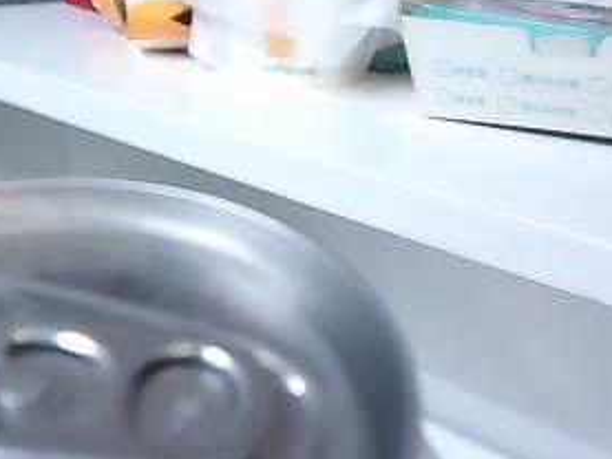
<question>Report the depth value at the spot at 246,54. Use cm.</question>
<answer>45.5 cm</answer>
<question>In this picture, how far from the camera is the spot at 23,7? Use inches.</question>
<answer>24.7 in</answer>
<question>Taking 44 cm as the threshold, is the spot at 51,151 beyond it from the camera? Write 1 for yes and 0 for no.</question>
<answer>1</answer>
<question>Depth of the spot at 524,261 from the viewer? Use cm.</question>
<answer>30.6 cm</answer>
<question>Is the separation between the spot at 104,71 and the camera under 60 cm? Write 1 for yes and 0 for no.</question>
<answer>1</answer>
